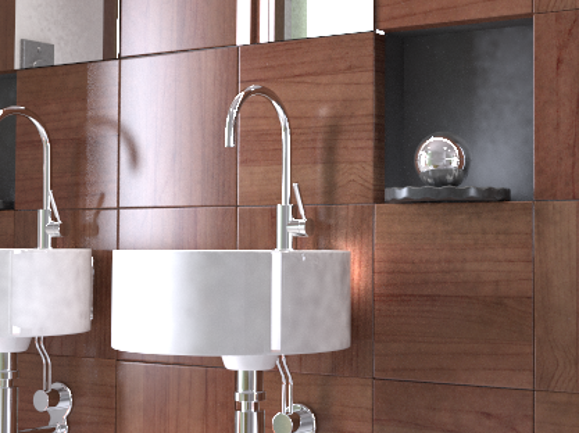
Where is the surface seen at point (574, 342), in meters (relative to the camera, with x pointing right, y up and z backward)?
(0.47, -0.21, -2.01)

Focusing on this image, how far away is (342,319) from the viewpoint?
6.83 feet

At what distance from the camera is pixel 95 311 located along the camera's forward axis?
8.68 ft

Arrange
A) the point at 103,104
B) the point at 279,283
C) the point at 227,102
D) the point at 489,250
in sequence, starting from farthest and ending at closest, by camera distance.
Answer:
the point at 103,104, the point at 227,102, the point at 489,250, the point at 279,283

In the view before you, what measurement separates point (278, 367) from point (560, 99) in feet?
2.35

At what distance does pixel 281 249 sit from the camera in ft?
7.48

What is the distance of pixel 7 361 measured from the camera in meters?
2.55

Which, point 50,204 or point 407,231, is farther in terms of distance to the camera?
point 50,204

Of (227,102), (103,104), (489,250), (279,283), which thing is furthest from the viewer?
(103,104)

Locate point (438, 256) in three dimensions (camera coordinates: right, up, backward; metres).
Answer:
(0.26, -0.07, -2.17)

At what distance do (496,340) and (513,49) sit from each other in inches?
21.0

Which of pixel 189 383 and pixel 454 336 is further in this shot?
pixel 189 383

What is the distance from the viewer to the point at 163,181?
2.54 m

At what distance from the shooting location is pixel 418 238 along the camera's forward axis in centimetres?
219

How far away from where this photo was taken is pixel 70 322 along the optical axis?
244 centimetres

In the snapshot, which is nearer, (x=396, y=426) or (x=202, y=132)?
(x=396, y=426)

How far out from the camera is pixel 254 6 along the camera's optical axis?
241 cm

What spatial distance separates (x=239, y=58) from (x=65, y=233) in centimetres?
55

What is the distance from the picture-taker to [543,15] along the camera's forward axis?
6.75ft

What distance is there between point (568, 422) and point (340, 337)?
401mm

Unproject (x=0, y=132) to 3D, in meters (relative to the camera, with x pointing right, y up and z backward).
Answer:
(-0.70, 0.20, -3.00)

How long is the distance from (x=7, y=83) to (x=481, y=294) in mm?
1411

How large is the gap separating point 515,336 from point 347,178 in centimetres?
44
